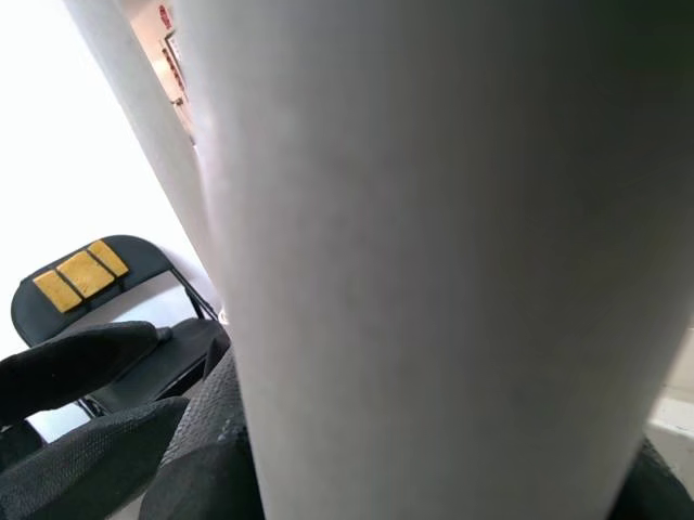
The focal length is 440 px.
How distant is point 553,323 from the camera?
1.77 inches

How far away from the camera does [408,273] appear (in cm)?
4.4

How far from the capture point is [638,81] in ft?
0.13

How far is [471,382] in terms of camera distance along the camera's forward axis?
0.05m

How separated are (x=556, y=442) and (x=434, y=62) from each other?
0.05 meters

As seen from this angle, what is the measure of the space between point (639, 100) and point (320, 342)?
1.54 inches

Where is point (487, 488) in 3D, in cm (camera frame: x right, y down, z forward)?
(1.7, 2.9, 5.4)

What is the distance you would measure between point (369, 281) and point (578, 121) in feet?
0.08

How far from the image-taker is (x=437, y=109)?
3.9 cm

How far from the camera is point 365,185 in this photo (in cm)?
4.2

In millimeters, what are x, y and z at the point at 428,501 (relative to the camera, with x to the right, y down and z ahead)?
(10, 31, 55)

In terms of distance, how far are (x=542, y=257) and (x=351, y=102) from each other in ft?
0.08

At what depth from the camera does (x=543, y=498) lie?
0.06 m

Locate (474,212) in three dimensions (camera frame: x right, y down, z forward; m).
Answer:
(0.012, -0.004, 0.041)

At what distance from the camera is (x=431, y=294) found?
44 mm

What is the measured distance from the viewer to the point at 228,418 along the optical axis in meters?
0.07

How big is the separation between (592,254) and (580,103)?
0.01 metres

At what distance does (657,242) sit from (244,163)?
0.04 meters
